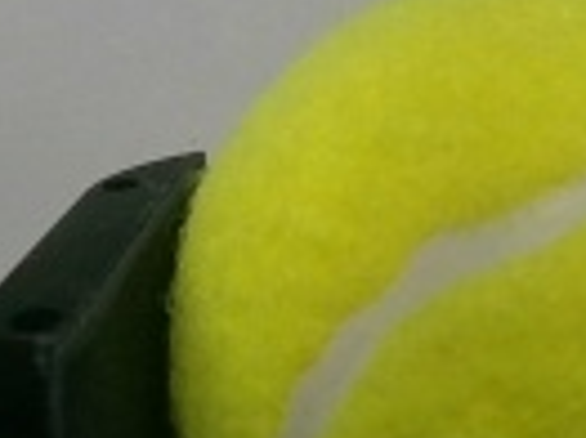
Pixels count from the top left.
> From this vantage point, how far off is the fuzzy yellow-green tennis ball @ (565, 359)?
About 50mm.
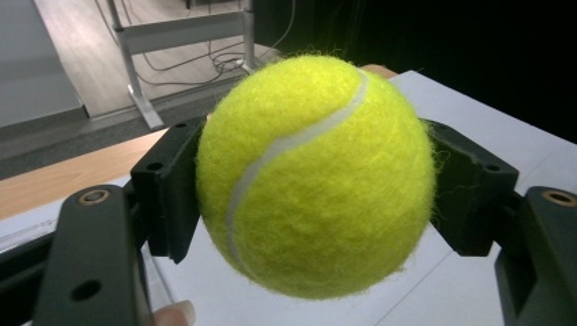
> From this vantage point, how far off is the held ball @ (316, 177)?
About 65mm.
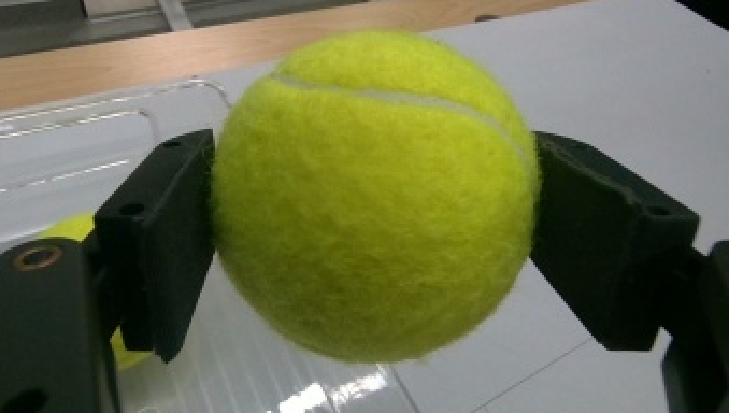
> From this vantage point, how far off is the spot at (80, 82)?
About 364mm.
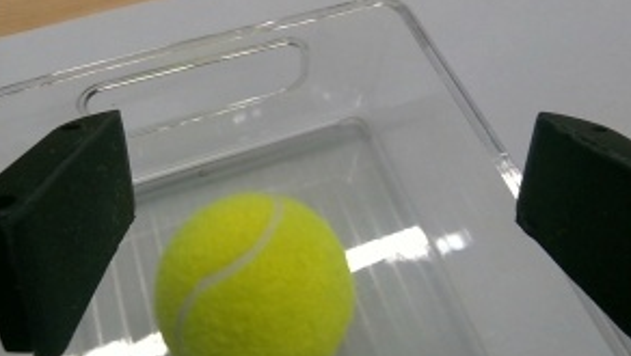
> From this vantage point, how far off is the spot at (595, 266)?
About 80mm.
